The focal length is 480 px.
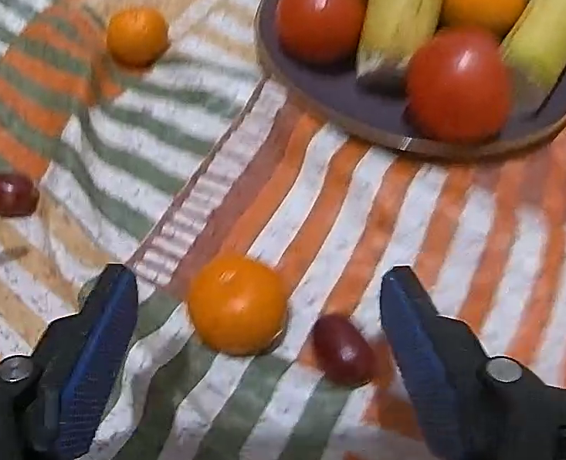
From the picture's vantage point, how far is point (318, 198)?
0.20 m

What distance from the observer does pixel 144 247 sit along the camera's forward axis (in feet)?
0.63

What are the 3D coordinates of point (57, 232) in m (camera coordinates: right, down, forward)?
(-0.093, 0.003, 0.182)

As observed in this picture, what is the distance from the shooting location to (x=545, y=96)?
0.20 metres

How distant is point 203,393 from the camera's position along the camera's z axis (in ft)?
0.51

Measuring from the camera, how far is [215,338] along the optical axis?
6.18 inches

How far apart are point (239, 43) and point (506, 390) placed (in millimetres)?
234

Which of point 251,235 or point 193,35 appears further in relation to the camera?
point 193,35

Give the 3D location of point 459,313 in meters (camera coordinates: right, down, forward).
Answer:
(0.066, 0.033, 0.169)

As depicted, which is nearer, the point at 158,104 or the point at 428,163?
the point at 428,163

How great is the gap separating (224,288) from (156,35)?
0.561 feet

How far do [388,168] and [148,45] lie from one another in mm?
156

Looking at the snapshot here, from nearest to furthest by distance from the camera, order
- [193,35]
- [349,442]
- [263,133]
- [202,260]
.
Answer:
[349,442]
[202,260]
[263,133]
[193,35]

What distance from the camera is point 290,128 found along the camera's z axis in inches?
8.39

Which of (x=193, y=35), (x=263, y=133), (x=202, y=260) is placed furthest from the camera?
(x=193, y=35)

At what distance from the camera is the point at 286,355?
0.561 feet

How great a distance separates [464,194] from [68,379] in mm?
165

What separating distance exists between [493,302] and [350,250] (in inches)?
2.38

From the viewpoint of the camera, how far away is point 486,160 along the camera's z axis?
206 millimetres

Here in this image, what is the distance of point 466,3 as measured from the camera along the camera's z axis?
0.713 feet

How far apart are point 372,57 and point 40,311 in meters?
0.19

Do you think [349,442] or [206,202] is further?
[206,202]

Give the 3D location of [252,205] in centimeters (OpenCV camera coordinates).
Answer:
(-1.3, -1.0, 20.1)
